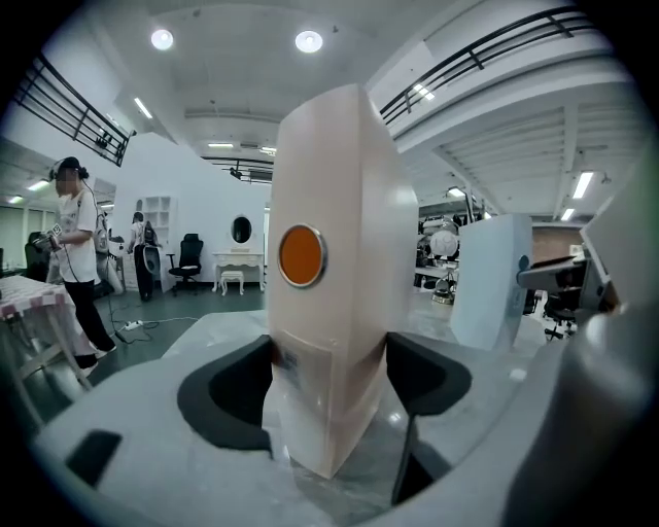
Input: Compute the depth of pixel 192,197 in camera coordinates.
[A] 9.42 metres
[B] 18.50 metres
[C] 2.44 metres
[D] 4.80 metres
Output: C
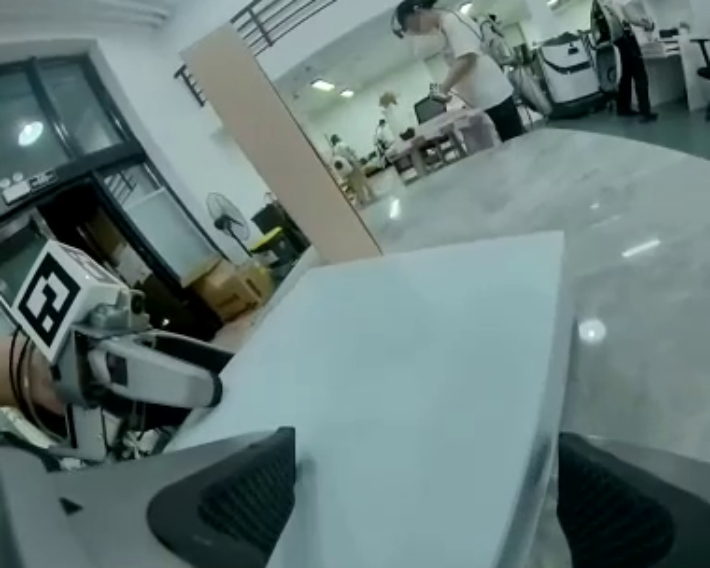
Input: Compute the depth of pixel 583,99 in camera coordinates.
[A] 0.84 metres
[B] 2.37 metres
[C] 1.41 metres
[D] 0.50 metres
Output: B
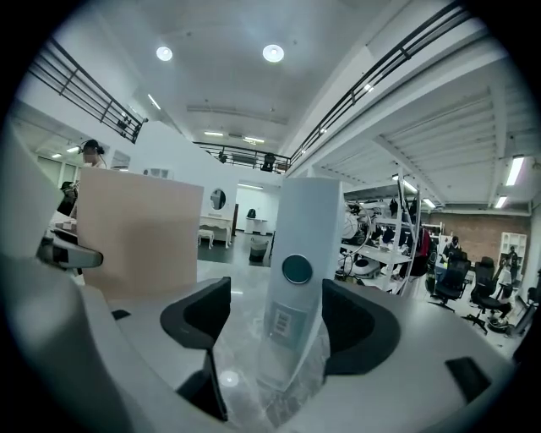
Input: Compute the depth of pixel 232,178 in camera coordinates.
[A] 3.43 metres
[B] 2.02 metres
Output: A
